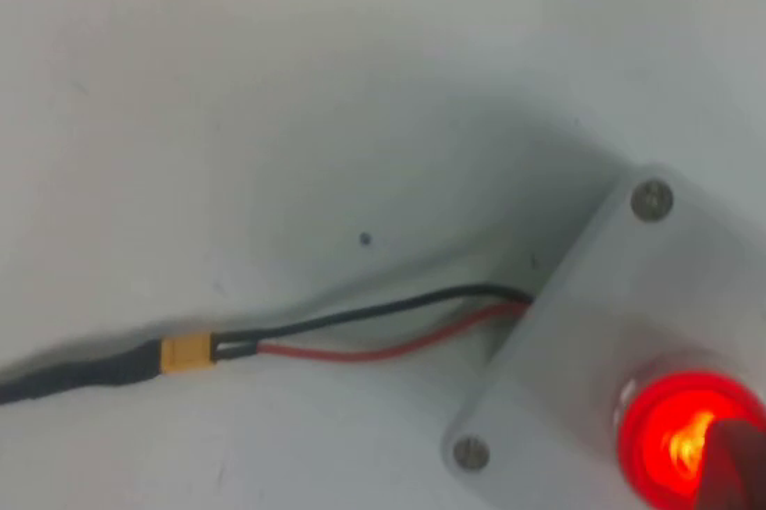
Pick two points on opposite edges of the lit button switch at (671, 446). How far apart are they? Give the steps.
True size ≈ 2.6 cm
Opposite edges: (635, 491), (729, 376)
Apparent size = sqrt((729 - 635)^2 + (491 - 376)^2) = 149 px
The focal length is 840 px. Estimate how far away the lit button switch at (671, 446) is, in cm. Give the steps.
Distance = focal length * true size / apparent size = 840 * 2.6 / 149 = 14.7 cm
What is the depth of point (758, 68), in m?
0.213
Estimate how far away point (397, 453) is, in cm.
24.5
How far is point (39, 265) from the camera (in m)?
0.261
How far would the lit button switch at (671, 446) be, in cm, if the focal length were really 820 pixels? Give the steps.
Distance = focal length * true size / apparent size = 820 * 2.6 / 149 = 14.3 cm
